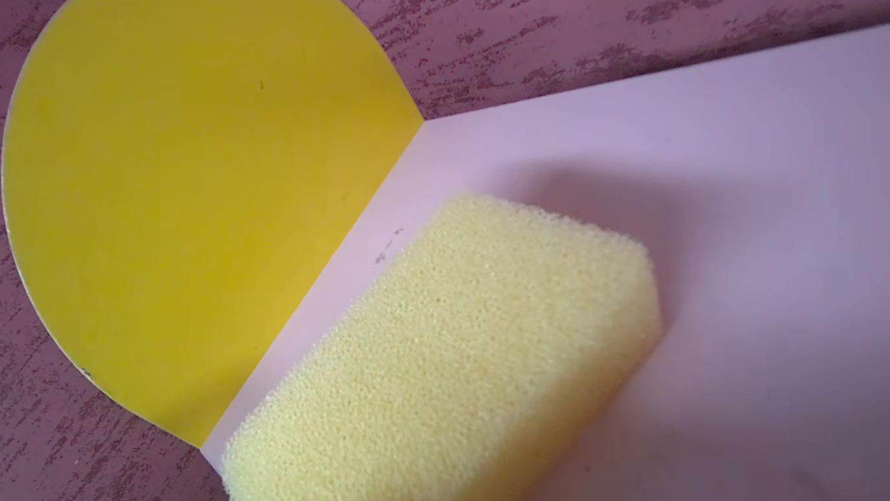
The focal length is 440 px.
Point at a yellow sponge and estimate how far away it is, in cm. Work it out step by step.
Pixel: (441, 379)
Endpoints: (331, 329), (526, 492)
Apparent span = √((526 − 331)² + (492 − 329)²) = 254 px
Actual span ≈ 6.6 cm
Depth = focal length × actual span ÷ apparent span = 440 × 6.6 ÷ 254 = 11.4 cm
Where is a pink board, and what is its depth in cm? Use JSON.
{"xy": [781, 277], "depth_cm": 10.1}
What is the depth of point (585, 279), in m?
0.10
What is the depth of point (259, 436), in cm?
12.3
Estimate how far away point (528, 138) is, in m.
0.19
